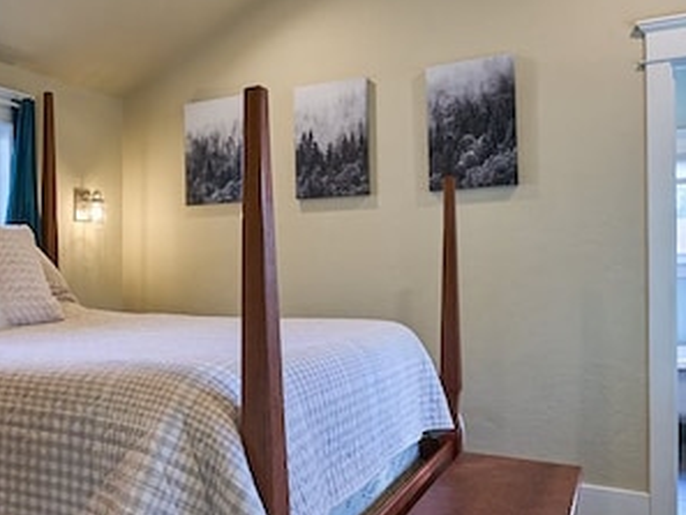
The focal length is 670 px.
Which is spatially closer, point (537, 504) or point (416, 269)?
point (537, 504)

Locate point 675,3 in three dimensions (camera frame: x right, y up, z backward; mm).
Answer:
(1411, 1105, -3220)

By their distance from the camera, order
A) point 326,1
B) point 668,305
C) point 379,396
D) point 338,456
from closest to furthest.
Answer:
point 338,456
point 379,396
point 668,305
point 326,1

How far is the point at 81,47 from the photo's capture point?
3.60 meters

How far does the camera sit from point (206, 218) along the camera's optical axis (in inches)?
161

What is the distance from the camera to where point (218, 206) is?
4050 mm

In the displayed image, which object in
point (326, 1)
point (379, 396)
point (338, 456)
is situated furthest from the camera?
point (326, 1)

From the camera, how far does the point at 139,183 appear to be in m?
4.27

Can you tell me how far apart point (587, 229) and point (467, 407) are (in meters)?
1.02

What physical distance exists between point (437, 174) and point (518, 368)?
1.03 metres

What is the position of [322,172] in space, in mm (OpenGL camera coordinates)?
(-134, 473, -3766)

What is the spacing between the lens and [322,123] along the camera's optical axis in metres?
3.76

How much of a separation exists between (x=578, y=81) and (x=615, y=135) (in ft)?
0.99

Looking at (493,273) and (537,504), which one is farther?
(493,273)

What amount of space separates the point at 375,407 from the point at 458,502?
409mm

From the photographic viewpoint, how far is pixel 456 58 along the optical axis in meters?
3.55

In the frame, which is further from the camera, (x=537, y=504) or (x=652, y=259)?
(x=652, y=259)

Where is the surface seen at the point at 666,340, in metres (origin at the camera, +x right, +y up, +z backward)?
(1.37, -0.36, -3.20)

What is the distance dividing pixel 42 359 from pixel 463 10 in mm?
2762

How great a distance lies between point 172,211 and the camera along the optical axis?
4.18 metres

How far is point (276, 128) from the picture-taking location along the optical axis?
12.7 feet

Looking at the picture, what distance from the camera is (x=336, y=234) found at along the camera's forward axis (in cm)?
377

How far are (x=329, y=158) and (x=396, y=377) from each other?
1.74 meters
